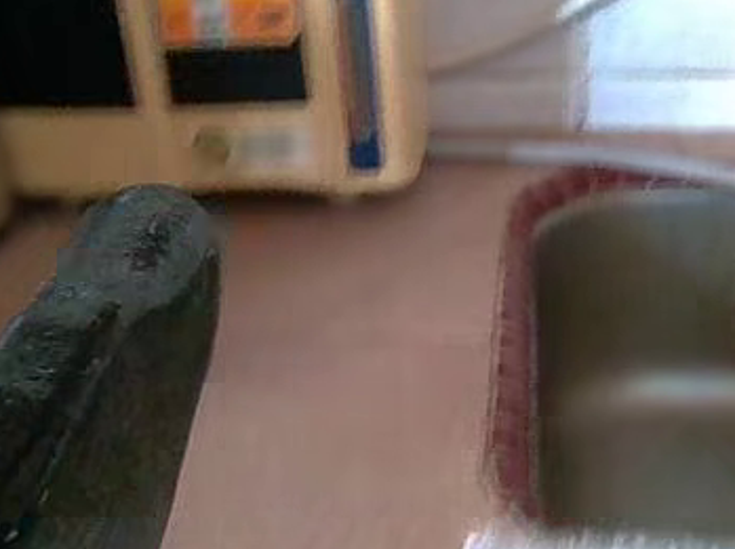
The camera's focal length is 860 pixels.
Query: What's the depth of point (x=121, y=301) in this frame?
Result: I'd estimate 0.076 m.
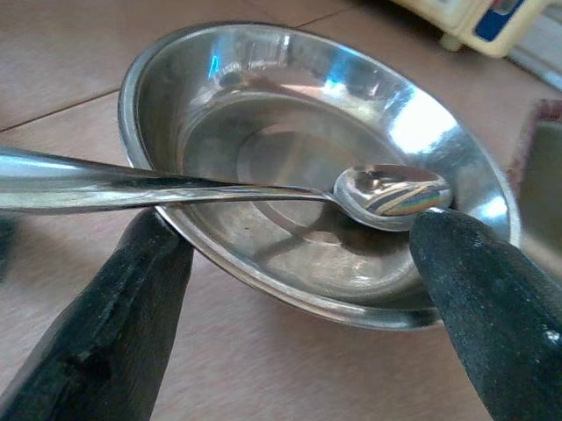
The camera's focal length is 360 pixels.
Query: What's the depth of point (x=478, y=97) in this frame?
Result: I'd estimate 0.282 m.
